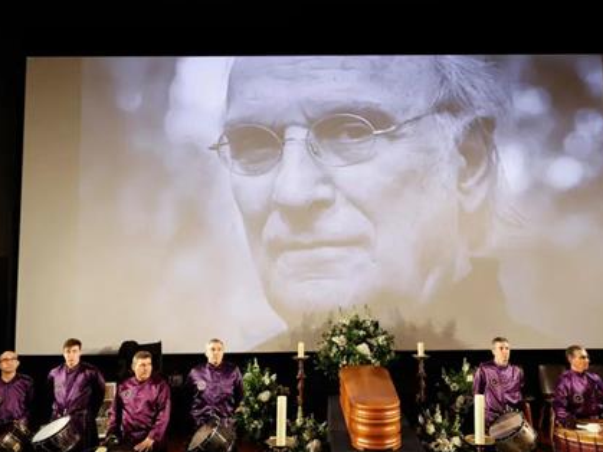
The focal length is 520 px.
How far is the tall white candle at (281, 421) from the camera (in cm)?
327.5
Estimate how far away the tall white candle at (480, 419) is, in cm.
303.7
